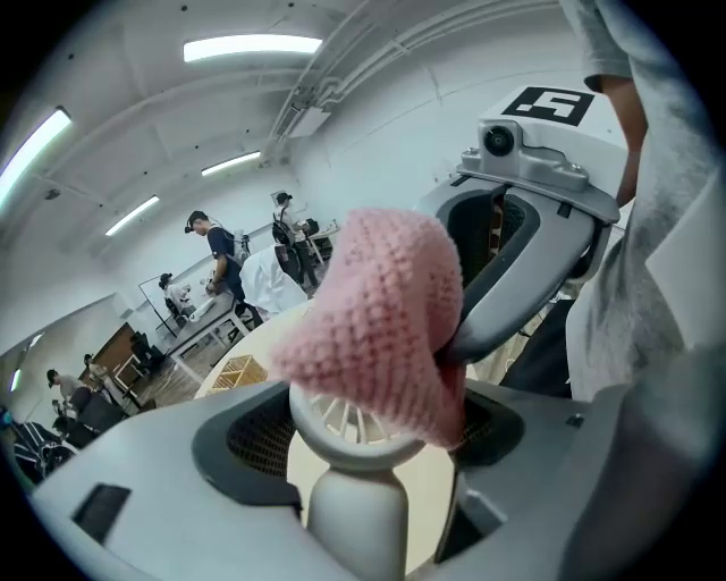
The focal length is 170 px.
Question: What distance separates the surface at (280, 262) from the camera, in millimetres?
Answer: It's roughly 1105 mm from the lens.

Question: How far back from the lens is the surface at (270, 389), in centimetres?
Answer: 5.1 cm from the camera.

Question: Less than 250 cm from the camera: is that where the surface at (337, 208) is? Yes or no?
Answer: no

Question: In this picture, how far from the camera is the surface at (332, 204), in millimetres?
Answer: 3980 mm.

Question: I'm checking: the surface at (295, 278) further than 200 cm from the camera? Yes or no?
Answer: no

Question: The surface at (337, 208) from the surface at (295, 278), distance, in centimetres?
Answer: I'd say 347.0 cm.

